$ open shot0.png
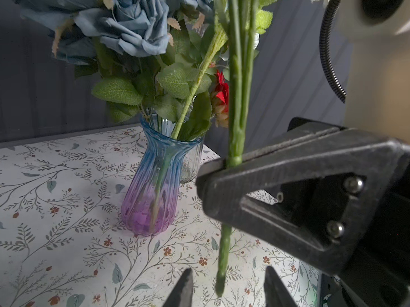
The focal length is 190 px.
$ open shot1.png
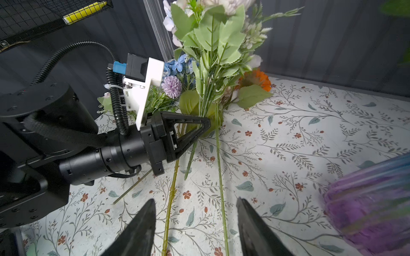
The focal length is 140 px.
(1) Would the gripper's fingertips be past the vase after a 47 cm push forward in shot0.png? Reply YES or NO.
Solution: YES
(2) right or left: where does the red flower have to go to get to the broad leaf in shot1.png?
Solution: right
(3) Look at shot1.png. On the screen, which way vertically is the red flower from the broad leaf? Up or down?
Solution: down
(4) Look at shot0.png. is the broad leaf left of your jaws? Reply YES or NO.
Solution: YES
